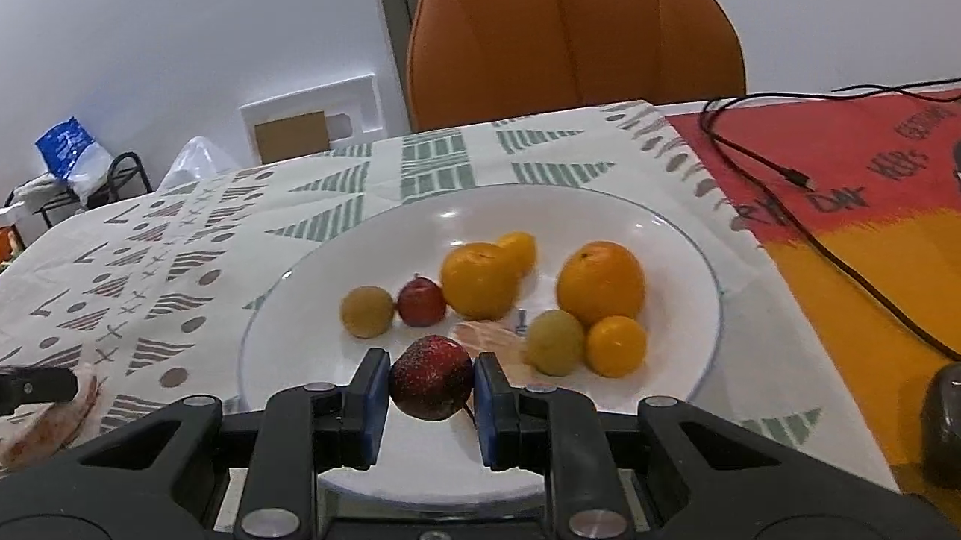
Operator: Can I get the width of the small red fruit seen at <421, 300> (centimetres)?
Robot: 2.4 cm
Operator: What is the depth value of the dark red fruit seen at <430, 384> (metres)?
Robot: 0.121 m
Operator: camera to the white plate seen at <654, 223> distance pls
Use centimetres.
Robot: 25.2 cm
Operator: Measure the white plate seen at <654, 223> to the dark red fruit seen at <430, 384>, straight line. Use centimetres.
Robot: 17.2 cm
